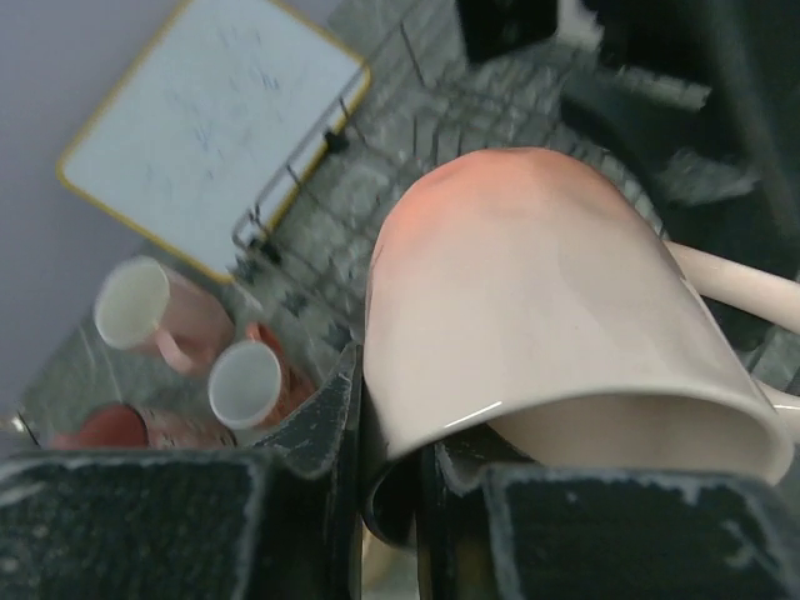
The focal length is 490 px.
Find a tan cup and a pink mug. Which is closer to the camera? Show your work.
Tan cup: at (531, 311), depth ≈ 8.8 cm
Pink mug: at (156, 325), depth ≈ 41.9 cm
Depths: 8.8 < 41.9
Answer: tan cup
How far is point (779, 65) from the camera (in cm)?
10.2
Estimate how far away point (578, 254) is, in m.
0.095
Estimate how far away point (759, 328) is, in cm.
13.5
